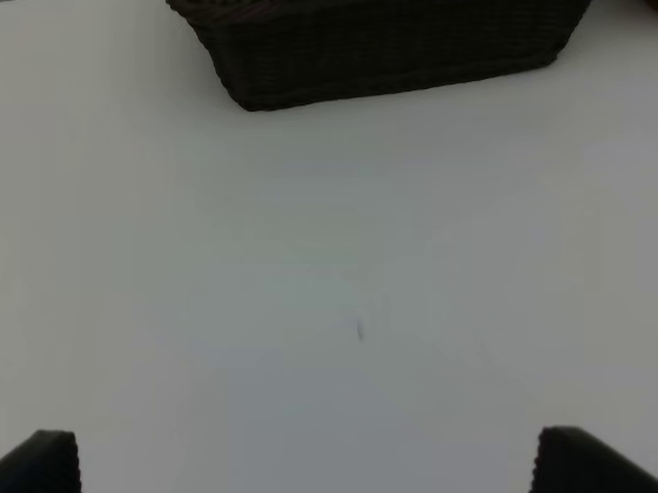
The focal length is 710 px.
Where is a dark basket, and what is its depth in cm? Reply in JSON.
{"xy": [377, 51], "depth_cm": 47.1}
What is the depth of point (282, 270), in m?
0.44
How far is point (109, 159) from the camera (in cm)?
49.8
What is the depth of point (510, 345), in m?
0.40
